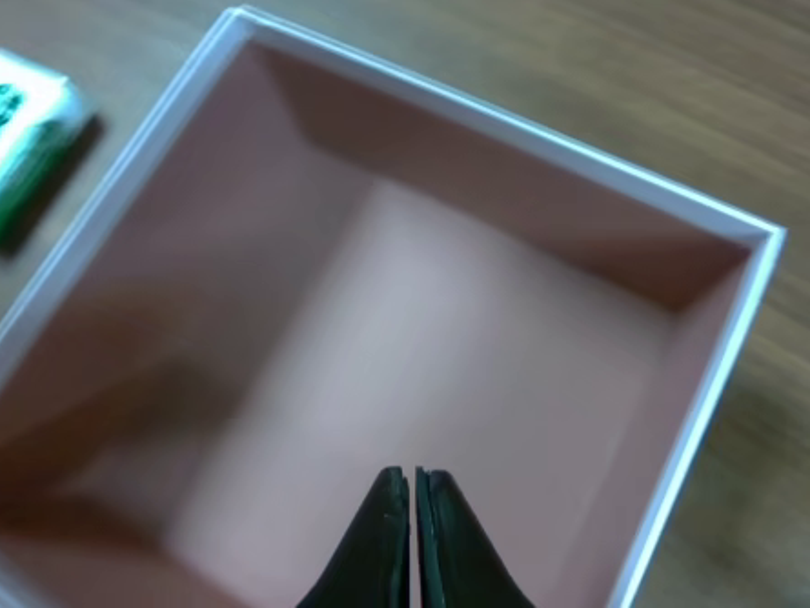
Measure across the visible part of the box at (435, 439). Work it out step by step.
True size ≈ 19.4 cm
Edges: (36, 273), (659, 533)
Apparent size = √((659 - 36)² + (533 - 273)²) = 675 px
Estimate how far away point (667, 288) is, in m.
0.229
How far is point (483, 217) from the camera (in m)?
0.263
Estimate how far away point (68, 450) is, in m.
0.228
